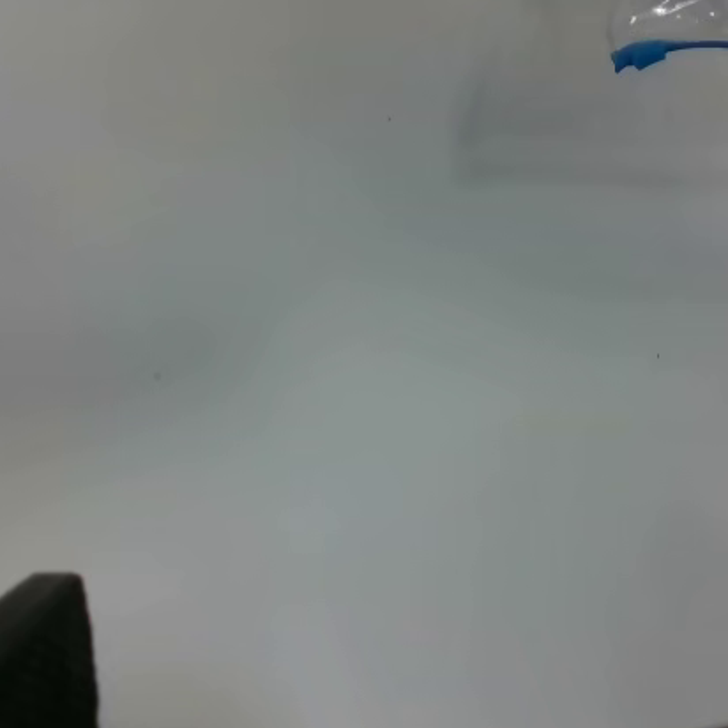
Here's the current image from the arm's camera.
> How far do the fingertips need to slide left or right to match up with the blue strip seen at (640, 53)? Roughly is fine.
right 10 cm
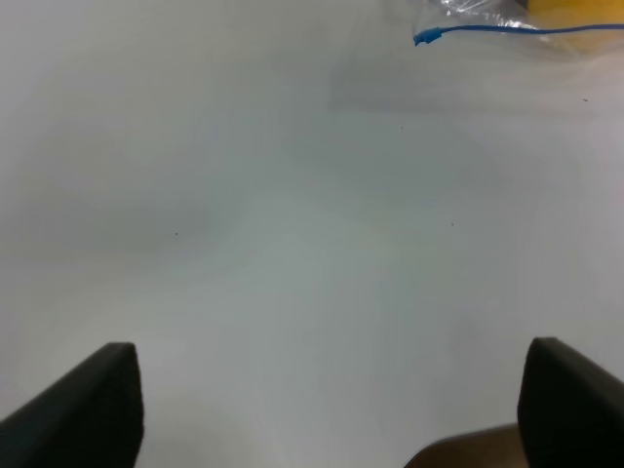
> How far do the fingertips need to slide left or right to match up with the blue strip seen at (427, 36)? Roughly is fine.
right 9 cm
